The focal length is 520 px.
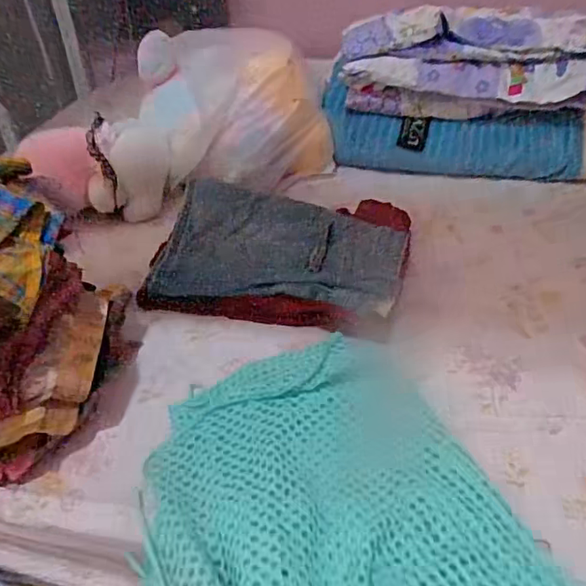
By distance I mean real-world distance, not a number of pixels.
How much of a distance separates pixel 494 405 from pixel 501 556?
0.608 feet

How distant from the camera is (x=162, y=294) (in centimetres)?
71.9

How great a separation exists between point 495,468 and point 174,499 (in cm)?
32.1

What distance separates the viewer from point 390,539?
1.490ft

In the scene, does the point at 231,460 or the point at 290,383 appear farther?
the point at 290,383

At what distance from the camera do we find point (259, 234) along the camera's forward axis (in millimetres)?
780

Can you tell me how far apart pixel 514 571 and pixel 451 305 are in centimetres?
35.1

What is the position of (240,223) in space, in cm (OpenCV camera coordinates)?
(-7.9, -10.6, 79.2)

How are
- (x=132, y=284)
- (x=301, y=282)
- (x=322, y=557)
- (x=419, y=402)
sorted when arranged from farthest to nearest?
(x=132, y=284) > (x=301, y=282) > (x=419, y=402) > (x=322, y=557)

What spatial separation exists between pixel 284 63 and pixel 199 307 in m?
0.45

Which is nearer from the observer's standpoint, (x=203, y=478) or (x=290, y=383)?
(x=203, y=478)

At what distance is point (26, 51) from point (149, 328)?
0.85 meters

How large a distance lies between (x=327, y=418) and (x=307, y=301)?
0.18 metres

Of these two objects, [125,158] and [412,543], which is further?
[125,158]

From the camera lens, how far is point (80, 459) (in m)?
0.57

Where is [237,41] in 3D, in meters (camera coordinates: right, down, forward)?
(-0.094, -0.427, 0.886)

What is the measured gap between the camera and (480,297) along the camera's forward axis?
2.355 feet

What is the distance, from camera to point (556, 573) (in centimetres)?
42.3

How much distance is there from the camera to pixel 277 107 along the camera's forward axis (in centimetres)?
88.7

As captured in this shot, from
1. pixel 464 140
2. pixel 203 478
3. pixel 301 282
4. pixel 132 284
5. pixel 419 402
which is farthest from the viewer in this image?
pixel 464 140

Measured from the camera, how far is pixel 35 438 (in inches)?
20.98

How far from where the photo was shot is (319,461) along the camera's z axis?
21.14 inches

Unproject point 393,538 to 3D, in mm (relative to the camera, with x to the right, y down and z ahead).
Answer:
(88, 214, 454)
